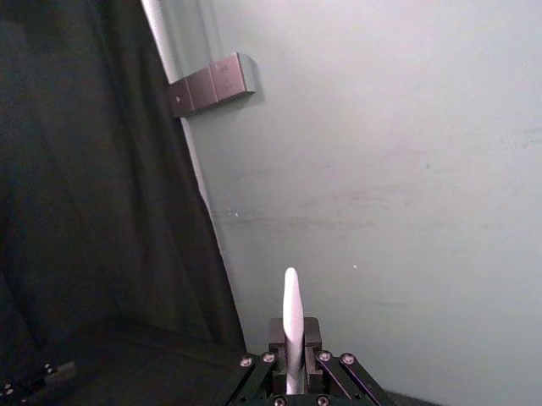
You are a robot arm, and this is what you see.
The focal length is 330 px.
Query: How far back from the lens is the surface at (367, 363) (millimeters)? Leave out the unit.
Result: 817
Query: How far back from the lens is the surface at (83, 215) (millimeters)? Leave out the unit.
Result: 831
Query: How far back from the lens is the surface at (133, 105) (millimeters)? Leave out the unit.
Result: 875
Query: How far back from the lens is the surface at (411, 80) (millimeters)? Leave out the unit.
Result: 598
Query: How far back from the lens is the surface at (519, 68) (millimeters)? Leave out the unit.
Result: 510
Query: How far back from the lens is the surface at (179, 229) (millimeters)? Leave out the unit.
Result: 951
